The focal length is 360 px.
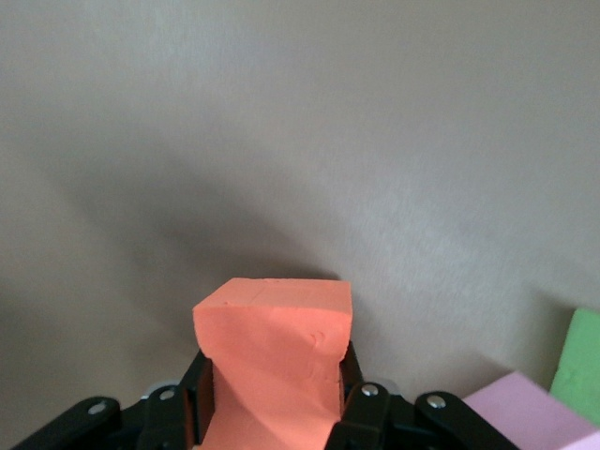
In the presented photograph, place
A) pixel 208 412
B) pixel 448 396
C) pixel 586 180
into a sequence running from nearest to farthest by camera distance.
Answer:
pixel 448 396 → pixel 208 412 → pixel 586 180

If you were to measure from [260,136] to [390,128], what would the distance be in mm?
72

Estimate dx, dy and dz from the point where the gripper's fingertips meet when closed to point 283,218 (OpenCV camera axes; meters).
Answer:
(0.001, -0.064, 0.037)

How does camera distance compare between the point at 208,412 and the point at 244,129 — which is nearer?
the point at 208,412

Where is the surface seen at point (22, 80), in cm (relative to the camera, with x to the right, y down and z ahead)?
(-16.4, -8.5, 21.0)

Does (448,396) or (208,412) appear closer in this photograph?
(448,396)

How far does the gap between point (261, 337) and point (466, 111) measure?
0.524 feet

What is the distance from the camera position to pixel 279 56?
7.95 inches

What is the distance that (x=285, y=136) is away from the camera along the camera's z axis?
7.92 inches

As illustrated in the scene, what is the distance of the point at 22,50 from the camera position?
8.27 inches

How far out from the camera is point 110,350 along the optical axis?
0.205 m

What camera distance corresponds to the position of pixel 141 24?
206 mm

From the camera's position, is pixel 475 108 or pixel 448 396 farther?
pixel 475 108

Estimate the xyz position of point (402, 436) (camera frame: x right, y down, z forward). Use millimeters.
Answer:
(29, 60, 103)

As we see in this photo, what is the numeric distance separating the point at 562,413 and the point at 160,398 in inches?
6.27

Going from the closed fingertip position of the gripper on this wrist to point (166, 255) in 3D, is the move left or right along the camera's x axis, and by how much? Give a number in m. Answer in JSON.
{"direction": "left", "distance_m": 0.066}

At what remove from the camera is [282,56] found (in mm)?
202

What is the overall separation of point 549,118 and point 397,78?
0.085 metres

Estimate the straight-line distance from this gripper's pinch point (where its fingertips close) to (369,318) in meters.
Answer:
0.059

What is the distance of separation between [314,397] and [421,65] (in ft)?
0.576

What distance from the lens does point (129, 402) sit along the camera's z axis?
204 millimetres

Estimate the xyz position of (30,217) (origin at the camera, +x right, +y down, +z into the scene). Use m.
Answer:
(-0.158, -0.005, 0.209)

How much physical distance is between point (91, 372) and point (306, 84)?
204mm

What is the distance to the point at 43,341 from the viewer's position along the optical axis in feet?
0.681

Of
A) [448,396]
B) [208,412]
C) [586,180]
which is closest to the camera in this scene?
[448,396]

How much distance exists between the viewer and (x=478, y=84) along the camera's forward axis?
196 mm

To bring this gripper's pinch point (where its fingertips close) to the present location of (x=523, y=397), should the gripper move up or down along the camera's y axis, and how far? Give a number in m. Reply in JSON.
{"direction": "down", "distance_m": 0.022}
